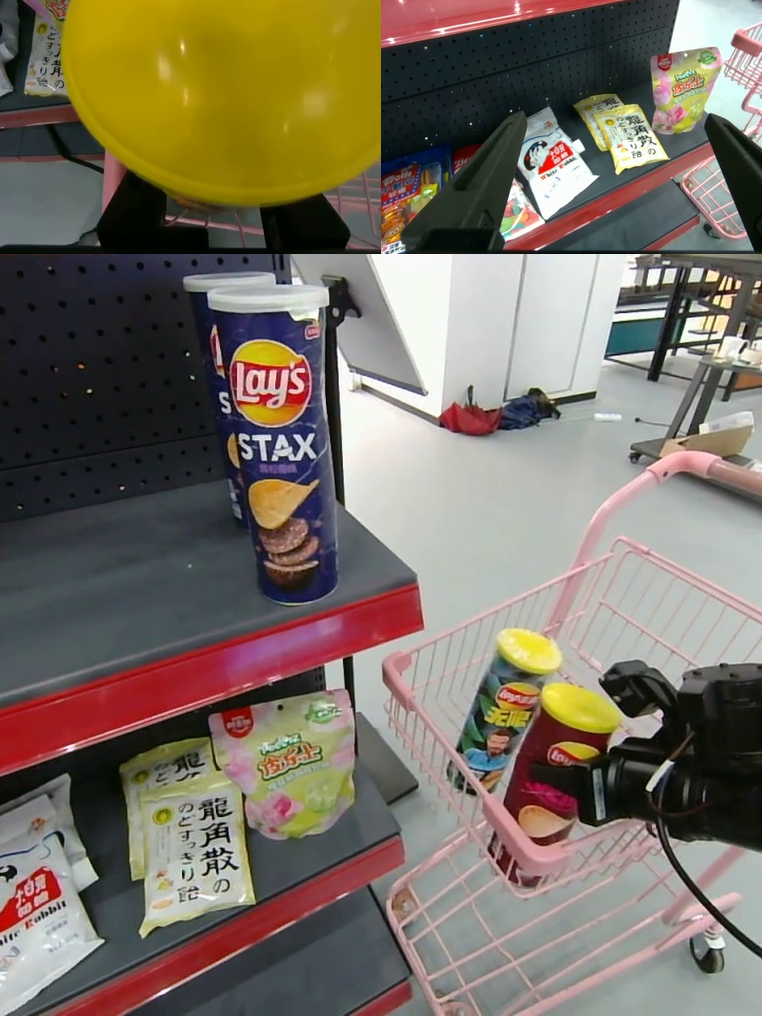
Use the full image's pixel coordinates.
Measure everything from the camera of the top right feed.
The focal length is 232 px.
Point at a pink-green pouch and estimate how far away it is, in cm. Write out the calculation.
Pixel: (684, 89)
Edge pixels: (686, 51), (688, 131)
Size in the image = sqrt((688 - 686)^2 + (131 - 51)^2) = 80 px
Physical size ≈ 19.8 cm
Depth = focal length * physical size / size in the image = 232 * 19.8 / 80 = 57.4 cm
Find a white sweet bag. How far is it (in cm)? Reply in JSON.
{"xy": [551, 166], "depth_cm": 47.9}
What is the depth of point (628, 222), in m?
0.823
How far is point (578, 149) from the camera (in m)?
0.527
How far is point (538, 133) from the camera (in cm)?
52.5
